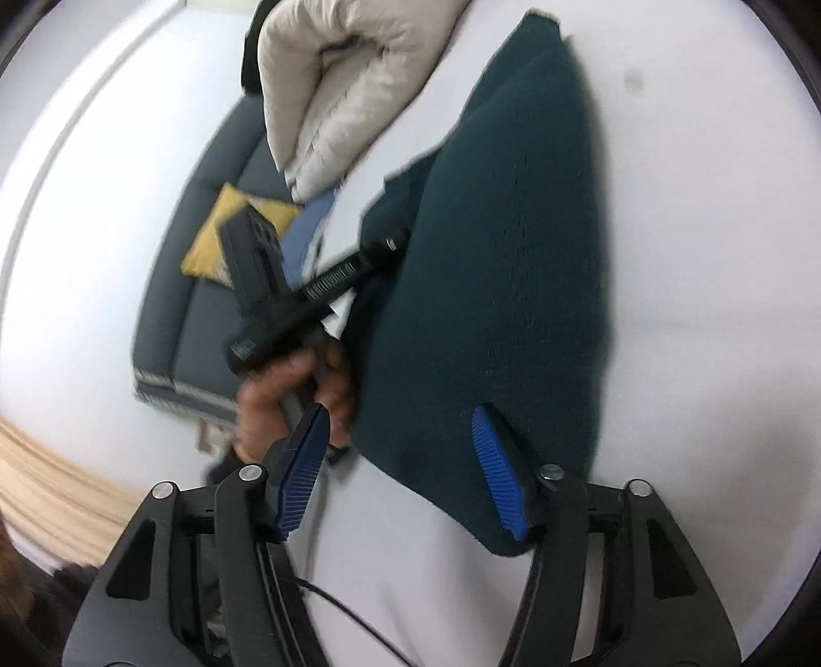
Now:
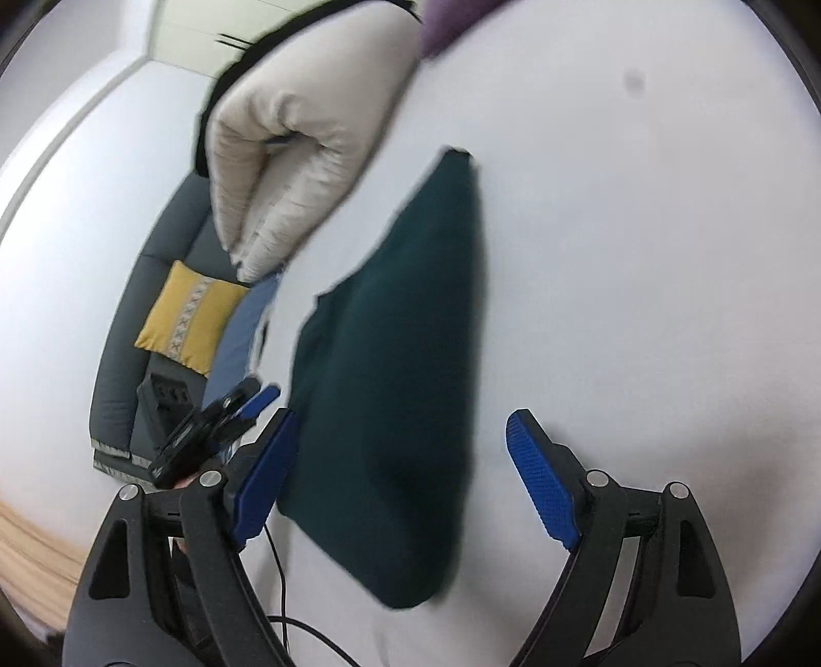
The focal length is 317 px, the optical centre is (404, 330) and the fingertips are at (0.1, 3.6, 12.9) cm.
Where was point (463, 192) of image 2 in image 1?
[558, 45]
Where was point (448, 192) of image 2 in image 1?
[540, 42]
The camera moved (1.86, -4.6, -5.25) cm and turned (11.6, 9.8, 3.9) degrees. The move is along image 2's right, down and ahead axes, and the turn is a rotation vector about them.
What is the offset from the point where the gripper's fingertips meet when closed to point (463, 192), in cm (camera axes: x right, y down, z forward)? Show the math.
Match in image 1: (558, 45)
Lens distortion: too large to triangulate
Depth by eye ≈ 22.4 cm
Right of the camera ≈ 4.5 cm
Down from the camera ≈ -10.7 cm
From the fingertips = (right, down, depth) - fingertips = (4.5, -10.7, 22.4) - (0.1, 3.6, 12.9) = (4.4, -14.3, 9.5) cm
If I closed now, would that point be between the fingertips? no
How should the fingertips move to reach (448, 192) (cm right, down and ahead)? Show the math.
Match in image 1: (540, 42)
Lens distortion: too large to triangulate
Depth by eye ≈ 22.5 cm
Right of the camera ≈ 3.3 cm
Down from the camera ≈ -10.6 cm
From the fingertips = (right, down, depth) - fingertips = (3.3, -10.6, 22.5) - (0.1, 3.6, 12.9) = (3.2, -14.2, 9.6) cm
If I closed now, would that point be between the fingertips? no
